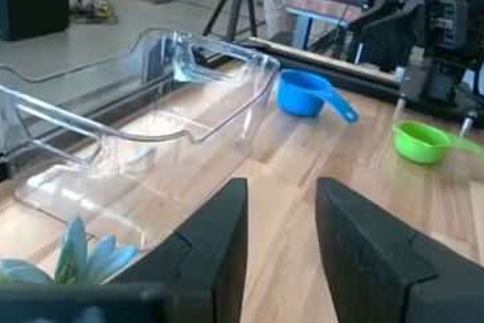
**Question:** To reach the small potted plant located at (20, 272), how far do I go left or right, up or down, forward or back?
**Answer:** left: 104 mm / down: 62 mm / forward: 47 mm

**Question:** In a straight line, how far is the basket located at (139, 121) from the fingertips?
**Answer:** ~441 mm

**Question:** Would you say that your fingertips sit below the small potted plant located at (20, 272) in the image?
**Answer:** no

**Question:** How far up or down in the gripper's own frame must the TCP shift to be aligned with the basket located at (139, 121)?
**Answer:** down: 120 mm

